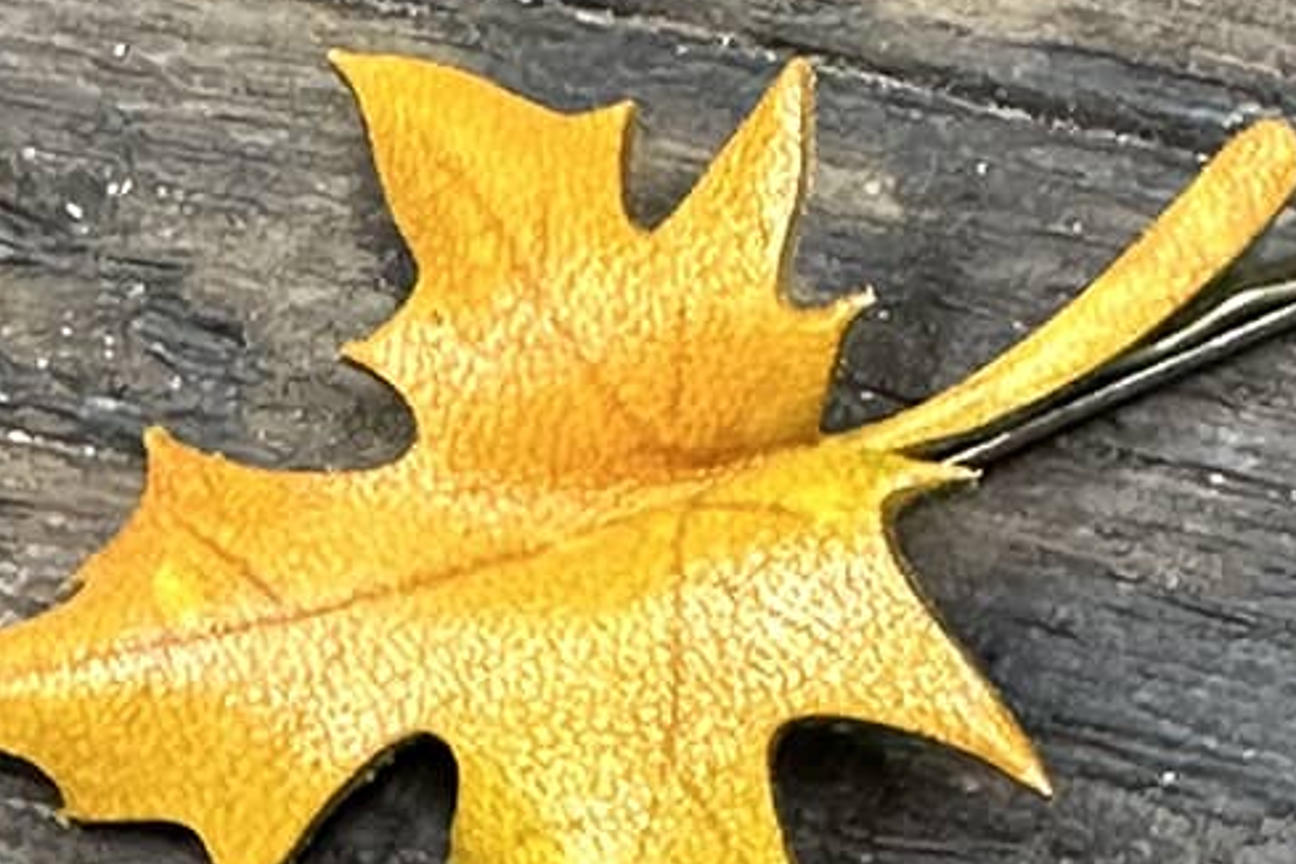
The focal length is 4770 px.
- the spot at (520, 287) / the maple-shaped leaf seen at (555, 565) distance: 0.011 metres
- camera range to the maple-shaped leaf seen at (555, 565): 0.188 metres
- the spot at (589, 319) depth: 0.189 metres
